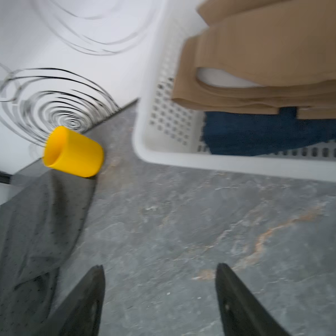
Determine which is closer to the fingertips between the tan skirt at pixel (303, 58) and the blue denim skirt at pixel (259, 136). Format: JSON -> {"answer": "blue denim skirt"}
